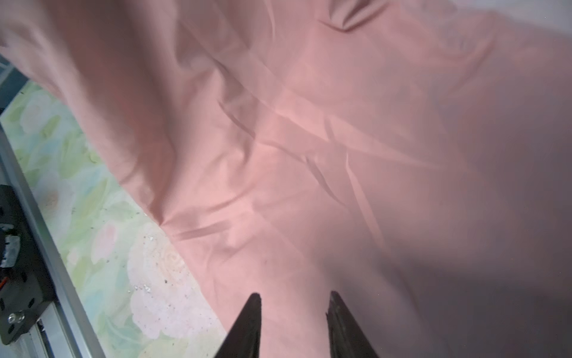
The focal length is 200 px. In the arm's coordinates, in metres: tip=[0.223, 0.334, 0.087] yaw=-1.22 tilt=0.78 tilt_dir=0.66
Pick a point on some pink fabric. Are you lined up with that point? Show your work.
Pink fabric: at (338, 144)
Spot straight below the gripper: (313, 277)
Offset right in the image ≈ 0.026 m
Offset up in the image ≈ 0.101 m
Image right, in the arm's axes = (cos(yaw), sin(yaw)) = (cos(-1.22), sin(-1.22)) = (0.344, -0.939)
Image up, in the arm's axes = (-sin(yaw), cos(yaw)) = (0.939, 0.344)
Move = offset right · image right + offset up · image up = 0.026 · (0.344, -0.939) + 0.101 · (0.939, 0.344) = (0.104, 0.010) m
Goal = tip + move = (0.223, 0.334) + (0.104, 0.010) = (0.327, 0.344) m
Length of the move = √(0.104² + 0.010²) = 0.104 m
Lined up (within 0.02 m)? 0.104 ≥ 0.02, so no
